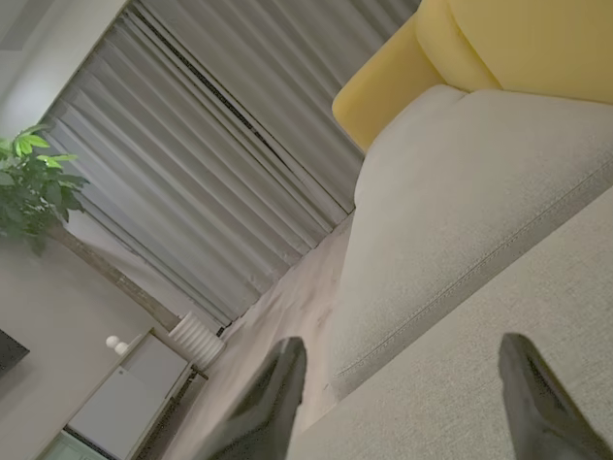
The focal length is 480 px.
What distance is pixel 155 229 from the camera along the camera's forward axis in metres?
4.114

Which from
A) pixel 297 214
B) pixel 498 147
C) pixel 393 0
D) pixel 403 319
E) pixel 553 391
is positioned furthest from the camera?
pixel 297 214

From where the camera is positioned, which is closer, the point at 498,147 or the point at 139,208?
the point at 498,147

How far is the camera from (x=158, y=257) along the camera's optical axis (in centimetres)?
417.2

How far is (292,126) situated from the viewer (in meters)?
3.737

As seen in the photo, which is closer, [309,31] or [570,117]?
[570,117]

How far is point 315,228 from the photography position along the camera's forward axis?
3900 millimetres

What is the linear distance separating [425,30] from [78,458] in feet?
7.930

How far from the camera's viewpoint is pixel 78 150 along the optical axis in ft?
13.294

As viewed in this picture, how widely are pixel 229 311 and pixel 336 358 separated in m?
3.625

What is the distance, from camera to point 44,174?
3.374 meters

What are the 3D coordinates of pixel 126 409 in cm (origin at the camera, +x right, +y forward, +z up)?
(-93.5, 257.3, -93.7)

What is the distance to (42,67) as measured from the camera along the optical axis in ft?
12.751

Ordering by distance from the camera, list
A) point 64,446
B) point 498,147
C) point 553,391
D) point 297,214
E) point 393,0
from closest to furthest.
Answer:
point 553,391 → point 498,147 → point 64,446 → point 393,0 → point 297,214

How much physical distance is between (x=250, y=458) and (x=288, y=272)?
154.06 inches

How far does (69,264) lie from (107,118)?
110.3 centimetres

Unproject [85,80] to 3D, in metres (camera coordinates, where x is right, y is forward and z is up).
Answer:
(-1.526, 3.907, 1.029)

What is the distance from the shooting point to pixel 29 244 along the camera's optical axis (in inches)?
138.41

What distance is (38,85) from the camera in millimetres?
3932

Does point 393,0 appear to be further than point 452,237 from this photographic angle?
Yes

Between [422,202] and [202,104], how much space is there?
127.38 inches

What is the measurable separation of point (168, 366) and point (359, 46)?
2.460 meters

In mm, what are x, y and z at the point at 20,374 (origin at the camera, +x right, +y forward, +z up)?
(-1533, 2775, -789)
